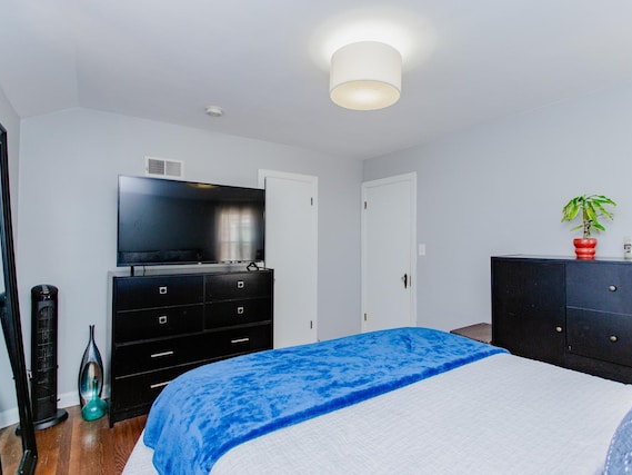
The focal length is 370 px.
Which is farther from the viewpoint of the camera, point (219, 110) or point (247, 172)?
point (247, 172)

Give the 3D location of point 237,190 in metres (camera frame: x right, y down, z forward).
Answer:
(-0.70, -0.41, 3.27)

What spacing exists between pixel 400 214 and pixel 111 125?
9.46ft

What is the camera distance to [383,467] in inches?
36.8

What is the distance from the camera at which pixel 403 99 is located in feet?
8.73

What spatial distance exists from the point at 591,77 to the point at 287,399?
2660mm

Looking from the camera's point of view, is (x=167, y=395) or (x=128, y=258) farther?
(x=128, y=258)

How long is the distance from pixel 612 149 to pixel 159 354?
138 inches

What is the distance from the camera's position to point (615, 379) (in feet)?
6.71

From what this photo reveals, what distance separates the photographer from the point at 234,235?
3.27 m

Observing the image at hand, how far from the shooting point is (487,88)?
8.06 ft

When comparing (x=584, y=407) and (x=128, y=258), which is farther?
(x=128, y=258)

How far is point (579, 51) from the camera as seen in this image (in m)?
1.98

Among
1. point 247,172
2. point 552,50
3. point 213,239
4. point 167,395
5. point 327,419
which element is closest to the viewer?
point 327,419

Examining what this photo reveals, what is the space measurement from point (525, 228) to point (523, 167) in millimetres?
504

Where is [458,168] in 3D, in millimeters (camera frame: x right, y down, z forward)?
(1368, -660, 3461)

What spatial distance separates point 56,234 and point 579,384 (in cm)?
342

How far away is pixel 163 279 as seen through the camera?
2.73 metres

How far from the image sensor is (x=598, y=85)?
7.87ft

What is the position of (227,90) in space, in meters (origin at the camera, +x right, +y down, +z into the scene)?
(-0.61, -1.02, 2.56)

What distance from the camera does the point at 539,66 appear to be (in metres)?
2.15

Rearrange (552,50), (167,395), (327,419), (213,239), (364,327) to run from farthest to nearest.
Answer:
(364,327), (213,239), (552,50), (167,395), (327,419)

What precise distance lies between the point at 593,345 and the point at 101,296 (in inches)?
138
